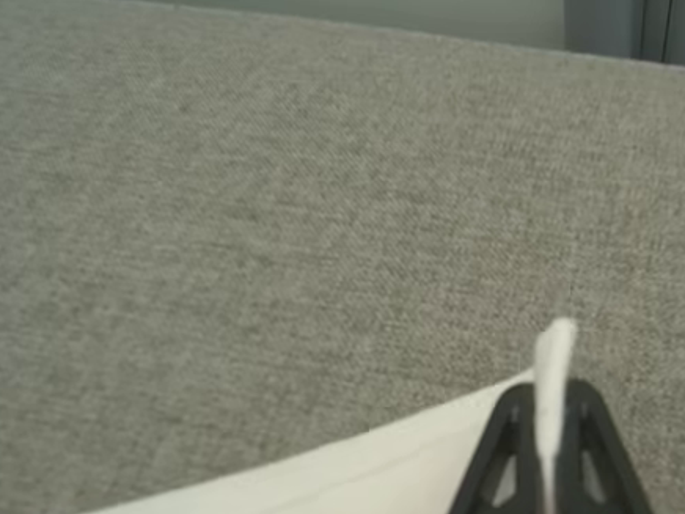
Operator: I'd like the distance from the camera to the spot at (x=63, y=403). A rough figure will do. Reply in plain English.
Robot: The spot at (x=63, y=403) sits 4 inches from the camera.
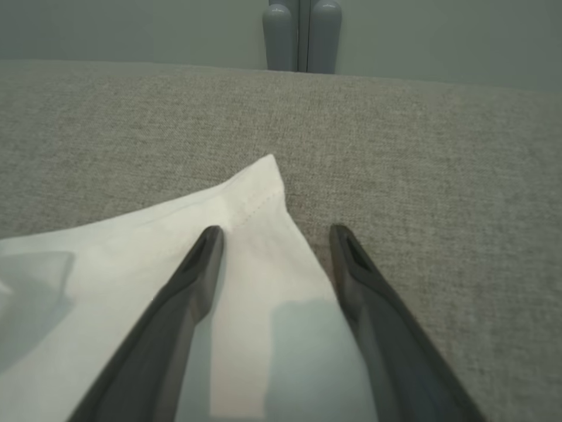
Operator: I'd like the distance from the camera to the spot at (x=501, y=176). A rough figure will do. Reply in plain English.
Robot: The spot at (x=501, y=176) sits 4 inches from the camera.
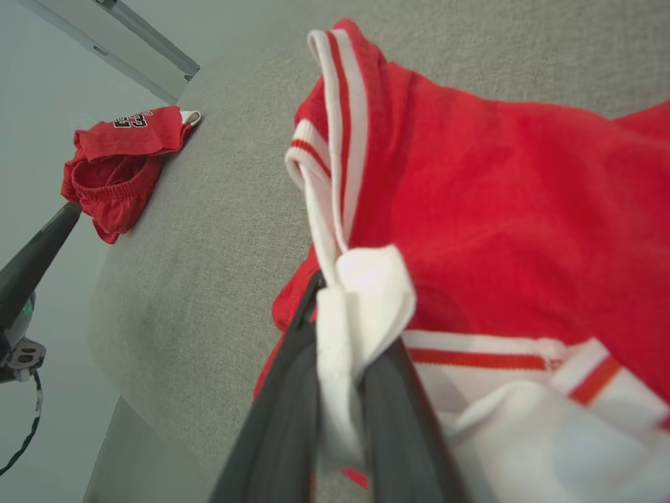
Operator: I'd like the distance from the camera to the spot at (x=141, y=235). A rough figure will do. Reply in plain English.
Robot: The spot at (x=141, y=235) sits 15 inches from the camera.
